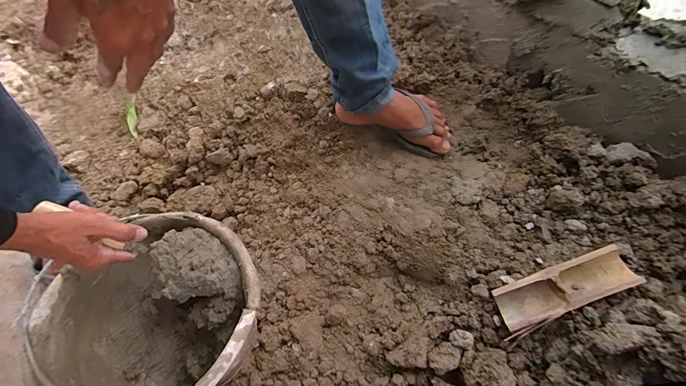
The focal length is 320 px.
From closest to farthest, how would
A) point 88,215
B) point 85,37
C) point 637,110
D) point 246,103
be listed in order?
point 88,215, point 637,110, point 246,103, point 85,37

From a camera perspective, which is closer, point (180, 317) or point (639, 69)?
point (639, 69)

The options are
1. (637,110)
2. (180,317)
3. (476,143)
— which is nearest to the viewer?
(637,110)

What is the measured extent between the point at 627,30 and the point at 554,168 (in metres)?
0.215

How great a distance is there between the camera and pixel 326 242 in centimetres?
62.6

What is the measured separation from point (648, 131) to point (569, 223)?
0.557 feet

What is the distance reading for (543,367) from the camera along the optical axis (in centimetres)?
45.8

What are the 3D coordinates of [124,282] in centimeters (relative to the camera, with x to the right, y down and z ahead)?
(-36.5, 14.9, 53.5)

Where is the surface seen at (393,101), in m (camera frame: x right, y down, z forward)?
(0.090, -0.163, 0.571)

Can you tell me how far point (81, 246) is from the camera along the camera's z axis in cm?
40.2

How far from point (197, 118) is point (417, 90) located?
1.655ft

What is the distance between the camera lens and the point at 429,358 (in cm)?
50.2

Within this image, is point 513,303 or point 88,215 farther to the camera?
point 513,303

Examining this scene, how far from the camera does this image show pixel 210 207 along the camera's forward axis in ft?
2.302

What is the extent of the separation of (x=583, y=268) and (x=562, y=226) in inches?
2.90

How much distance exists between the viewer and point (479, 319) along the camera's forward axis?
502mm

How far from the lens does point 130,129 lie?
777 mm

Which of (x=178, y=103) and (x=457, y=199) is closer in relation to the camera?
(x=457, y=199)

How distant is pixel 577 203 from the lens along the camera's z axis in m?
0.500

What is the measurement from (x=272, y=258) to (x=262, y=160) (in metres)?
0.217

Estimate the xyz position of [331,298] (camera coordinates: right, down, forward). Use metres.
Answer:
(-0.022, 0.202, 0.610)

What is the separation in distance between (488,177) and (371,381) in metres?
0.411

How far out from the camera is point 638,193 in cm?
46.0
